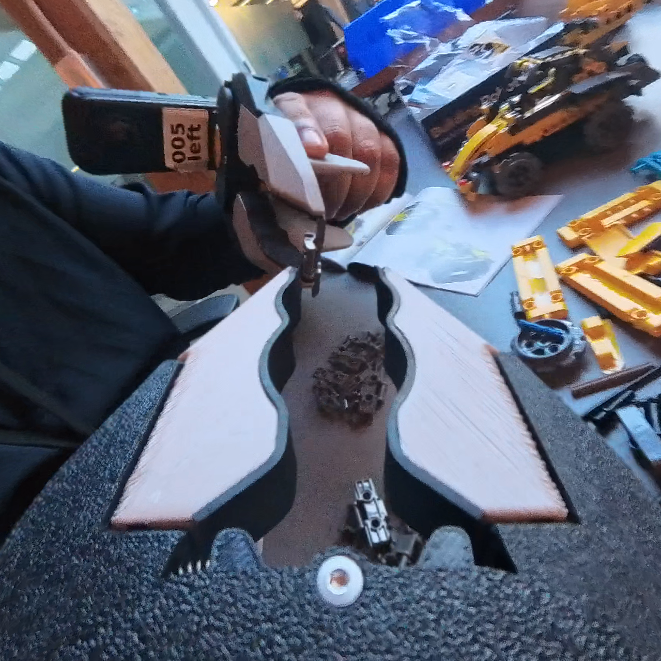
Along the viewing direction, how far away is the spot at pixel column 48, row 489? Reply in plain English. About 6.9cm from the camera.
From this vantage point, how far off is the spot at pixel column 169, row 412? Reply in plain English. Estimated at 8.2cm.
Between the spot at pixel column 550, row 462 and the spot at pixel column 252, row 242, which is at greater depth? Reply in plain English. Probably the spot at pixel column 252, row 242.
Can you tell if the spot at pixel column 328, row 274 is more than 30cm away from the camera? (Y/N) Y.
